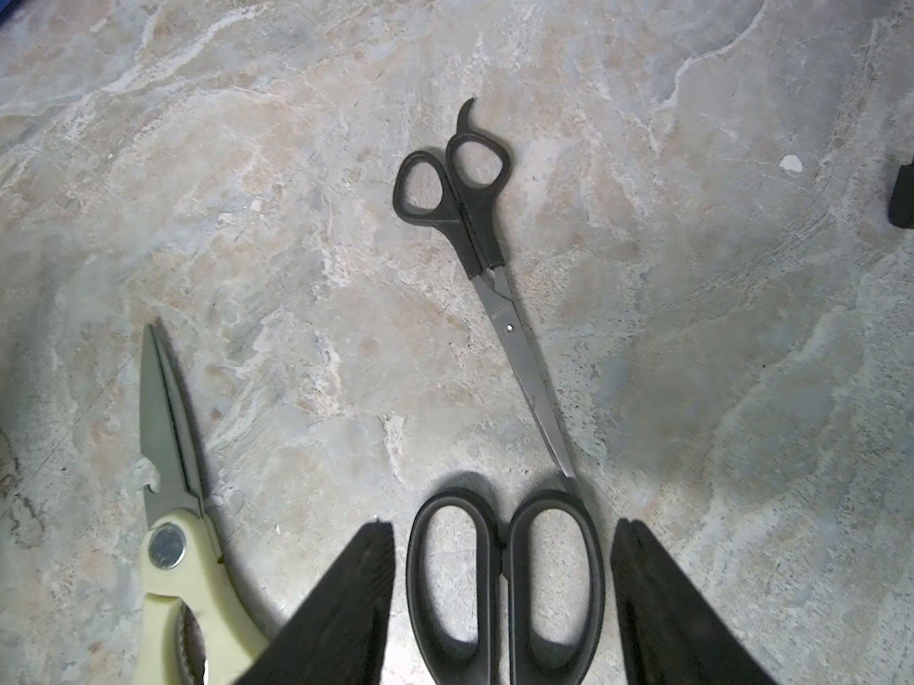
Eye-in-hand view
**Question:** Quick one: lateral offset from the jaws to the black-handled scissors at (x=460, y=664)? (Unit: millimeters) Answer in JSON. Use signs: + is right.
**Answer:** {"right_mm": -13}

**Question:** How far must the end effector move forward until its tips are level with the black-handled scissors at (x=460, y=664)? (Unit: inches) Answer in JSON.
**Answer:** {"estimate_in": 0.9}

